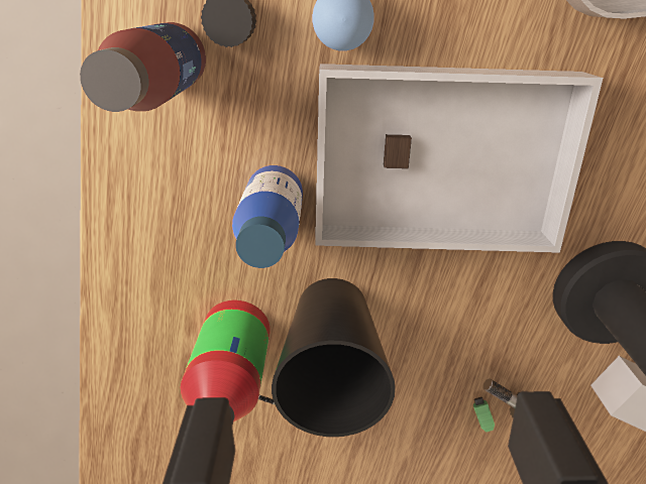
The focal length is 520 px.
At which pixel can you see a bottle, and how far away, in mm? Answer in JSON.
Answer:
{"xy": [267, 216], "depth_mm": 329}

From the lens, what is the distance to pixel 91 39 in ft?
1.19

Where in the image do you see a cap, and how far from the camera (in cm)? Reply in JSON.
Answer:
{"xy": [228, 21], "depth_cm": 33.8}

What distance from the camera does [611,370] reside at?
476mm

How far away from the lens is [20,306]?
137.9 centimetres

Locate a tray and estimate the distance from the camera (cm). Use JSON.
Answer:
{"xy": [459, 156], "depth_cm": 39.4}

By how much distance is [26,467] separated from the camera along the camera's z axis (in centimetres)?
163.5

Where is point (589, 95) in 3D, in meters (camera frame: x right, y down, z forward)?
(0.178, -0.098, 0.348)

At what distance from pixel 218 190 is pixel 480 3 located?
0.23 meters

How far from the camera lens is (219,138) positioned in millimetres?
393

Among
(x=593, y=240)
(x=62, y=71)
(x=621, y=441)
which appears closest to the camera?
(x=593, y=240)

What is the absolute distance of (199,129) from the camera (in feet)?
1.28

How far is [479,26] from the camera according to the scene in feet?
1.17

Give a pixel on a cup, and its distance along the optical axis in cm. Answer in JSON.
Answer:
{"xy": [332, 372], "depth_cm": 42.7}

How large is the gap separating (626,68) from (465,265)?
18.4 centimetres

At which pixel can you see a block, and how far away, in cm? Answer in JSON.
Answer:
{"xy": [397, 151], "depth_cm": 38.2}

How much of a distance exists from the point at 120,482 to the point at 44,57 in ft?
3.06

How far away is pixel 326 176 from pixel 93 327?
0.25 m

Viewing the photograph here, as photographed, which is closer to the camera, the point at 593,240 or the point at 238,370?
the point at 238,370

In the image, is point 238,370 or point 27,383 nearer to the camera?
point 238,370

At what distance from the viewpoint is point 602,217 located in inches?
16.42

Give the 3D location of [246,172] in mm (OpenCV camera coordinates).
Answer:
(-59, -54, 404)

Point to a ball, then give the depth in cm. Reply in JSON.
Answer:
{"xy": [343, 22], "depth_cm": 32.1}
